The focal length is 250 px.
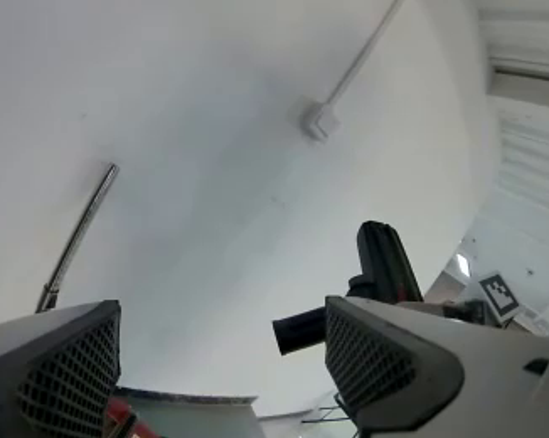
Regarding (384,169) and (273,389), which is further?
(273,389)

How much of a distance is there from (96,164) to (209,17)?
1.458 feet

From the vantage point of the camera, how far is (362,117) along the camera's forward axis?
0.840 metres

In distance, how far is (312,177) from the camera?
0.837 metres

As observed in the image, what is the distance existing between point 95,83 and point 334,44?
2.209ft

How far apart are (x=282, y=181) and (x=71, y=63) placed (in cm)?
64.3

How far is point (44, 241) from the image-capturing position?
1.611 ft

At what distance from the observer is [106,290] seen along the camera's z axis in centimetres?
64.5

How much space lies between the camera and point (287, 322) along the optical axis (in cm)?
27.6

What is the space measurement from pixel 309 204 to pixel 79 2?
2.826 feet

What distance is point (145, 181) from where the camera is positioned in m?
0.567

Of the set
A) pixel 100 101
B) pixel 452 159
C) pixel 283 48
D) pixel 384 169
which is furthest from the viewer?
pixel 452 159

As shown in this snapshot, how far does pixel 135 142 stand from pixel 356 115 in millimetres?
700

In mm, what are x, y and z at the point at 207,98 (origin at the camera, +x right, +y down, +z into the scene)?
(-155, -292, 555)

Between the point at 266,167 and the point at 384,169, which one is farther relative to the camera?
the point at 384,169

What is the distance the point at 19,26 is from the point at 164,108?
15.11 inches

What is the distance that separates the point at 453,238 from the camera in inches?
73.77

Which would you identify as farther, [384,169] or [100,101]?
[384,169]

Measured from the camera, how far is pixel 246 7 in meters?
0.495

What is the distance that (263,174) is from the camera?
735 millimetres

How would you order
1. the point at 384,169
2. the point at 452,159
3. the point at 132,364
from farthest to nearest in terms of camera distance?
the point at 452,159, the point at 384,169, the point at 132,364

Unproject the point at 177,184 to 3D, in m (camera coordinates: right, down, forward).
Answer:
(-0.247, -0.085, 0.615)

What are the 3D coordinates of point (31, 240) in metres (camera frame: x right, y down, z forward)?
(-0.603, 0.080, 0.470)
